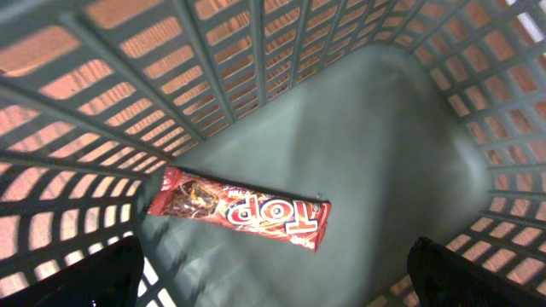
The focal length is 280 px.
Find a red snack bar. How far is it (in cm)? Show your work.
Location: (240, 209)
Endpoints: (159, 189), (326, 226)
Apparent size = sqrt((326 - 159)^2 + (226 - 189)^2) = 171 px
True size: about 17.7 cm
Depth = focal length * true size / apparent size = 280 * 17.7 / 171 = 29.0 cm
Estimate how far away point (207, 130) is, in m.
0.27
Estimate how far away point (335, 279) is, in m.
0.30
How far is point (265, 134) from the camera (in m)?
0.30
